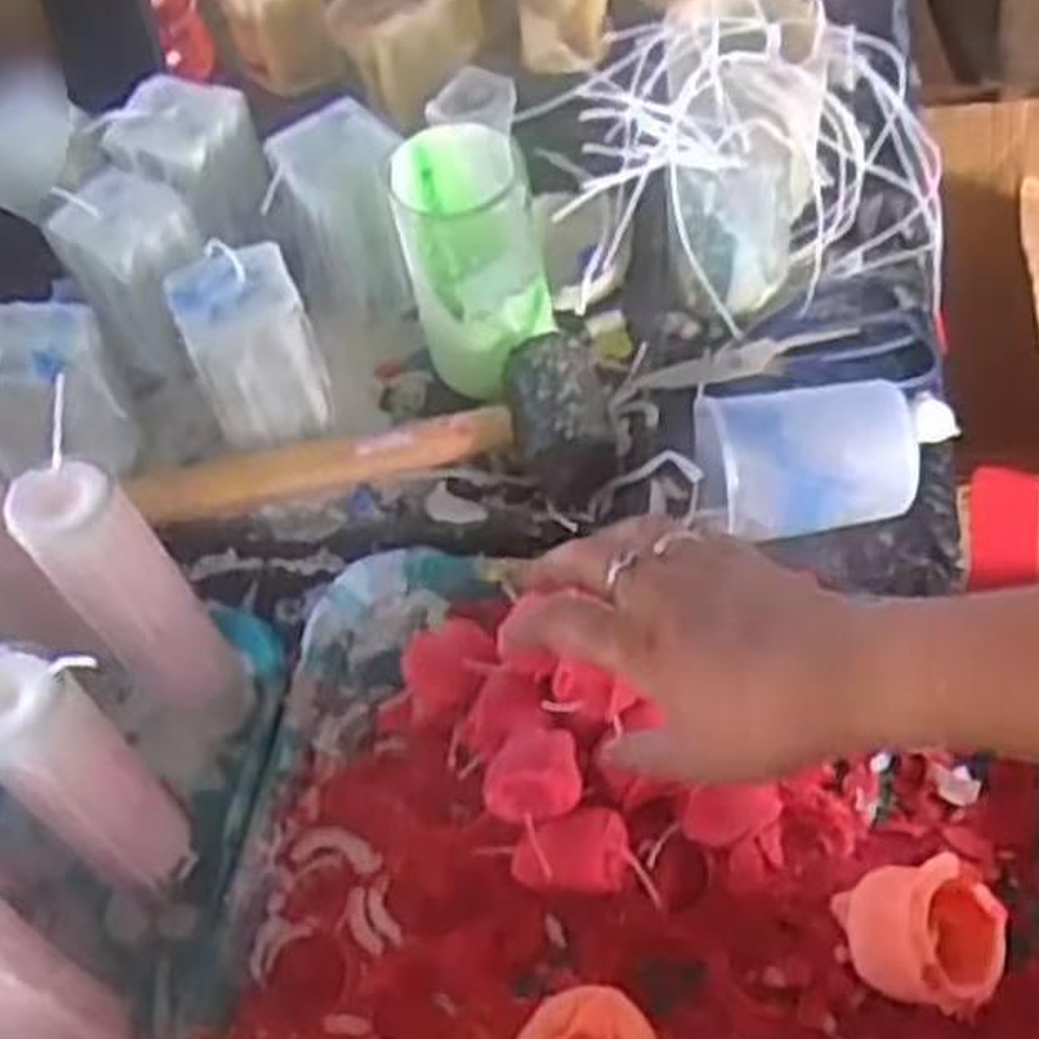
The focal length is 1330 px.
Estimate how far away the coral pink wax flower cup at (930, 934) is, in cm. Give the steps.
Opposite edges: (833, 914), (1007, 915)
Real span: about 6.8 cm
Span in pixels = sqrt((1007 - 833)^2 + (915 - 914)^2) = 174 px
Depth = focal length * real span / span in pixels = 1330 * 6.8 / 174 = 52.0 cm
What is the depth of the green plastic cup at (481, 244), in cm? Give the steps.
Opposite edges: (427, 127), (496, 397)
Real span: about 14.2 cm
Span in pixels = sqrt((496 - 427)^2 + (397 - 127)^2) = 279 px
Depth = focal length * real span / span in pixels = 1330 * 14.2 / 279 = 67.7 cm
